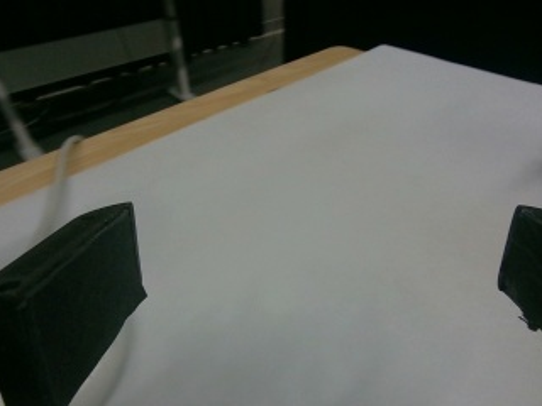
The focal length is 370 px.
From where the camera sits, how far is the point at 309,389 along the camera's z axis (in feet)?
0.681

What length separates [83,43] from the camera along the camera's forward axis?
156.4 centimetres

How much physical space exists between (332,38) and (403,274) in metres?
1.079

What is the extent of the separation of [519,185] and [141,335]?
356 mm

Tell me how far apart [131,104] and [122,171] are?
5.323 ft

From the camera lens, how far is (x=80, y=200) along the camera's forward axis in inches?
13.37

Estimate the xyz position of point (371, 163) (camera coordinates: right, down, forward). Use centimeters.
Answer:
(10.5, -4.1, 37.8)

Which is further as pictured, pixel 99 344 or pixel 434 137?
pixel 434 137

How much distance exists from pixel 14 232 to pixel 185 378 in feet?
0.665

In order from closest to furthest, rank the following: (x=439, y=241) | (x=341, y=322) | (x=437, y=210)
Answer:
1. (x=341, y=322)
2. (x=439, y=241)
3. (x=437, y=210)

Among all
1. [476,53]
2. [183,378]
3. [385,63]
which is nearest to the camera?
[183,378]

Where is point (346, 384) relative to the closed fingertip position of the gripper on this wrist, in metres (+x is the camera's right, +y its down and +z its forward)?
(0.030, 0.097, 0.096)

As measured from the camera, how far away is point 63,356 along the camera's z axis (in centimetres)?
6.5

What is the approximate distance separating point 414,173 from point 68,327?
1.152 feet

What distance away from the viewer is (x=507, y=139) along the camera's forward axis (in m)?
0.407

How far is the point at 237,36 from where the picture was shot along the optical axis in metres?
2.361

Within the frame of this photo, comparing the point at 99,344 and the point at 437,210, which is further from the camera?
the point at 437,210

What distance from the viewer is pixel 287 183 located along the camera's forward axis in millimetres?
353

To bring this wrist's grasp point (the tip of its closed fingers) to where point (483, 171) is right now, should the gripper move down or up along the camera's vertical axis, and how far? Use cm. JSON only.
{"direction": "up", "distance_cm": 3.9}

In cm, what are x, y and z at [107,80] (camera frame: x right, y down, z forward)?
(-86.8, -65.5, 198.7)

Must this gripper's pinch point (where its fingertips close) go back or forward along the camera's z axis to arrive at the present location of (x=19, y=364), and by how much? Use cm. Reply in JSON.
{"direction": "back", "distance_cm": 5.4}

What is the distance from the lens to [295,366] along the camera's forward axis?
0.717 feet

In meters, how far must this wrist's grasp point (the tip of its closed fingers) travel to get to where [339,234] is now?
0.194

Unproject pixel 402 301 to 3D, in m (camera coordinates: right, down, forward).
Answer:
(0.091, 0.069, 0.251)

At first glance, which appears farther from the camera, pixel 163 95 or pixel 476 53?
pixel 163 95

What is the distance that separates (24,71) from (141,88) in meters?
0.551

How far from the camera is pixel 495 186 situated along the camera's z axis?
1.126ft
